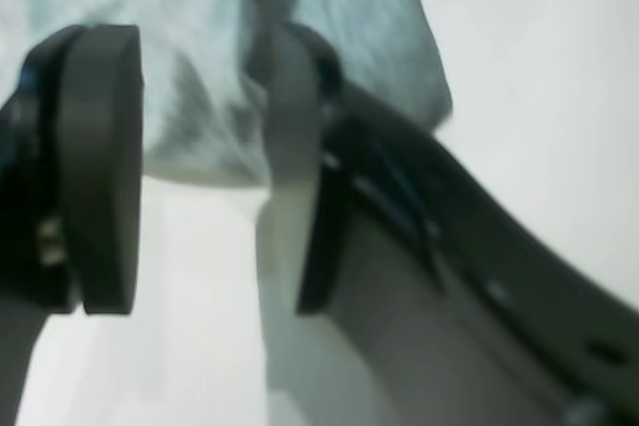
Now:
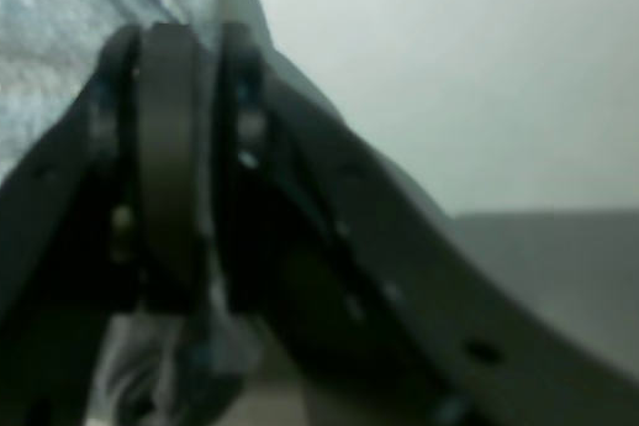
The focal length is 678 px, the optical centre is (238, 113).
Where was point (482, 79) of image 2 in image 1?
out of view
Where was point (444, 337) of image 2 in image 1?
on the gripper
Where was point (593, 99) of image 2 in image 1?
out of view
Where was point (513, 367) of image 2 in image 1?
on the gripper
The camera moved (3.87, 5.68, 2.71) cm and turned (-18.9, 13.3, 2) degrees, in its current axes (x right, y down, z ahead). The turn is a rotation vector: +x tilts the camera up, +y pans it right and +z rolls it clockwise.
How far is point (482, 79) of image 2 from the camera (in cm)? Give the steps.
Same point in image 1: out of view, so can't triangulate
Estimated depth ≈ 11.2 cm
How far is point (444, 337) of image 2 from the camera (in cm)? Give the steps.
Same point in image 1: it moves with the camera, so can't triangulate
Estimated depth ≈ 5.9 cm
